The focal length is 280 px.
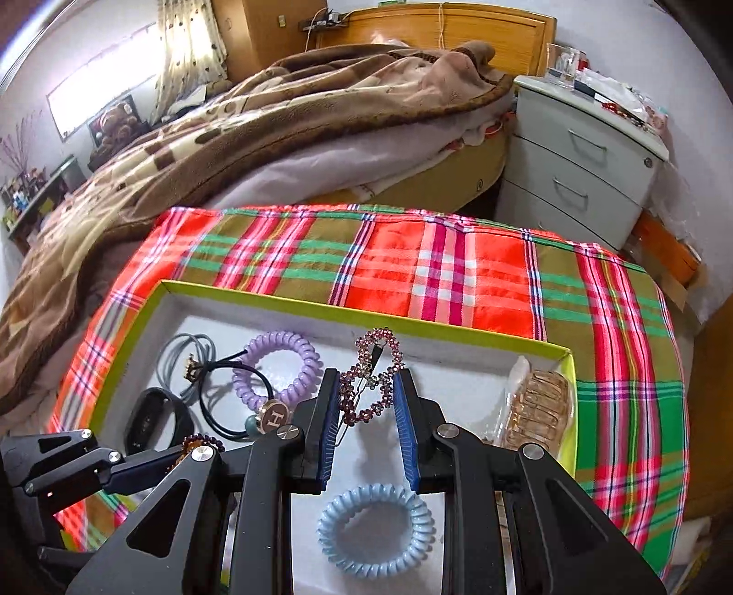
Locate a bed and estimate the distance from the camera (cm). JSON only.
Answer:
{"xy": [275, 137], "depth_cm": 37.9}

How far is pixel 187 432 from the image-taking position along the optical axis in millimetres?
126

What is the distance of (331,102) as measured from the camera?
40.3 cm

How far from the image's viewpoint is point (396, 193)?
1.675 feet

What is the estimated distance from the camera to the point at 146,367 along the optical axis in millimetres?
164

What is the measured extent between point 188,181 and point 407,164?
381 mm

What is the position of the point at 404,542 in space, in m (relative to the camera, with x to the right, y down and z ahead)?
(0.019, 0.113, 0.100)

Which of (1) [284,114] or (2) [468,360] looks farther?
(1) [284,114]

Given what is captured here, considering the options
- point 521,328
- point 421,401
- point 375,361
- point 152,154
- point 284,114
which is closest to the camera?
point 421,401

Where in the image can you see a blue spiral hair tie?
[376, 531]

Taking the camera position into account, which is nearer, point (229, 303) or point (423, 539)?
point (423, 539)

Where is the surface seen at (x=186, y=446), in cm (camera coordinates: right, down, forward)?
(-8.9, 6.9, 10.8)

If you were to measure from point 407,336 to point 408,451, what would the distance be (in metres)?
0.07

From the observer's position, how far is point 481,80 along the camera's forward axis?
1.553 ft

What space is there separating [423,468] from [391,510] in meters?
0.07

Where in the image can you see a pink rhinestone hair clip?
(373,379)

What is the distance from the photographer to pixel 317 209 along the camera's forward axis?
244mm

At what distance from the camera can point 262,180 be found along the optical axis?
36.9 cm

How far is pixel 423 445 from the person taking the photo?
0.240ft

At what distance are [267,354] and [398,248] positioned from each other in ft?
0.38
